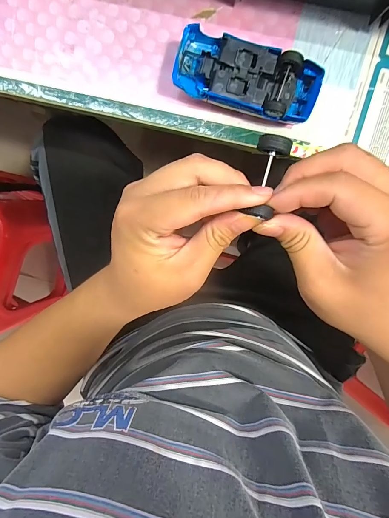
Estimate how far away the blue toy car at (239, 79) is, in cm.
28.4
